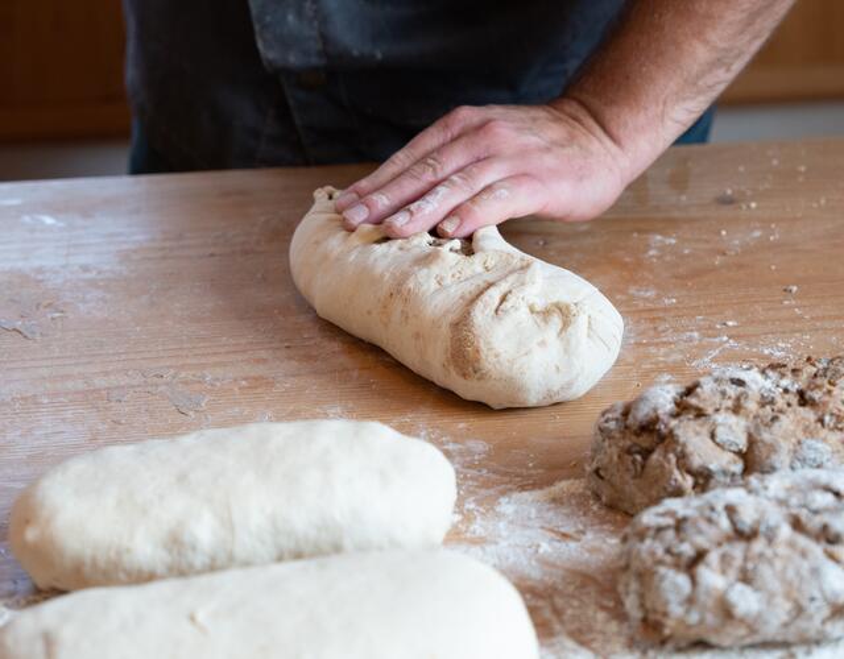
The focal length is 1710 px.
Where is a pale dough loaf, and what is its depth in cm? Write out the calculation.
Location: (231, 504)
Endpoints: (9, 527), (452, 476)
Size in pixels = √((452 - 9)² + (527 - 476)²) = 446 px
Actual size ≈ 26.0 cm
Depth = focal length × actual size / size in pixels = 1710 × 26.0 / 446 = 99.7 cm
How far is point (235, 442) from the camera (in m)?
1.026
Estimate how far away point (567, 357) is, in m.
1.142
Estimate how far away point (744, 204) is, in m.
1.432
